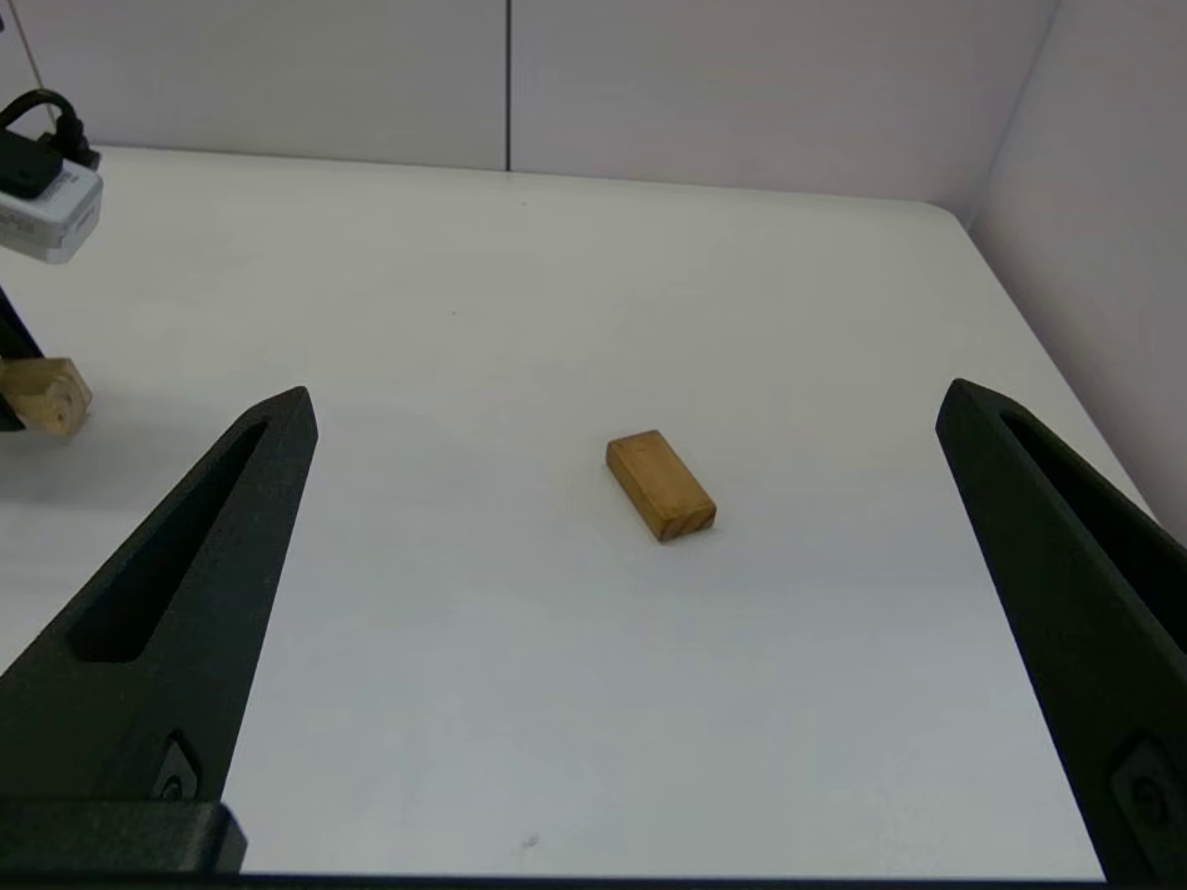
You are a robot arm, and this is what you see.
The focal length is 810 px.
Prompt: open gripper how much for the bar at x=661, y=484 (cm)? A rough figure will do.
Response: Edge to edge, the bar at x=661, y=484 spans 3 centimetres.

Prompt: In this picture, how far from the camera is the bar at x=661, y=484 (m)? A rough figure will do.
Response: Relative to the camera, the bar at x=661, y=484 sits at a depth of 0.37 metres.

